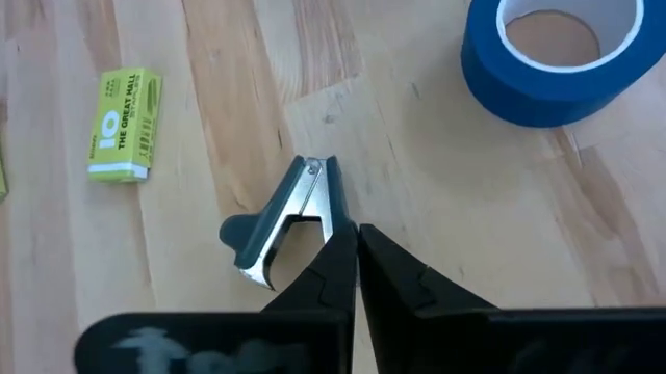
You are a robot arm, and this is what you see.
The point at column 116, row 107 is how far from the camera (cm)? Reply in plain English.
The estimated depth of the point at column 116, row 107 from the camera is 17 cm.
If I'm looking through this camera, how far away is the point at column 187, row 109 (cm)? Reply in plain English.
The distance between the lens and the point at column 187, row 109 is 18 cm.
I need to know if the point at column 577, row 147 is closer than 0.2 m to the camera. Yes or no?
Yes.
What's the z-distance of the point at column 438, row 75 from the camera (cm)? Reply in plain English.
Seen from the camera, the point at column 438, row 75 lies at a depth of 14 cm.
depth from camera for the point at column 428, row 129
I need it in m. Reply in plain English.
Along the camera's viewing axis, the point at column 428, row 129 is 0.14 m out.
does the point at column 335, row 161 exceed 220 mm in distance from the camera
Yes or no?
No.
